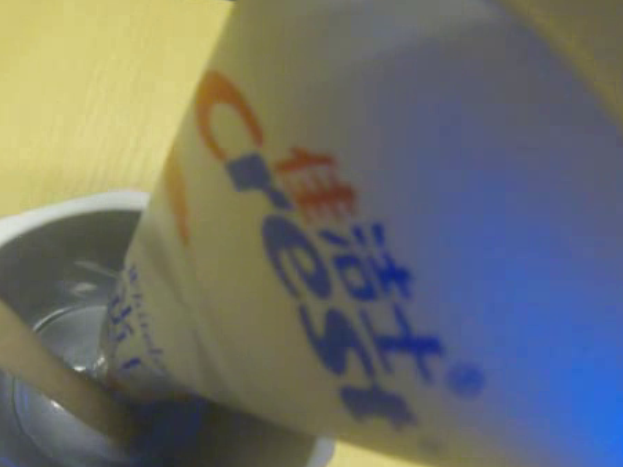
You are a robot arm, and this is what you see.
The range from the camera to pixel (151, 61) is 11 inches.
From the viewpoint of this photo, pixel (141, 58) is 11 inches away.
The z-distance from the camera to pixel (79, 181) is 8 inches.
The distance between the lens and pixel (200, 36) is 12 inches.
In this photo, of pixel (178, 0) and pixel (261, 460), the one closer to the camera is pixel (261, 460).
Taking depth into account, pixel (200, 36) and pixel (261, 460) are 13 inches apart.
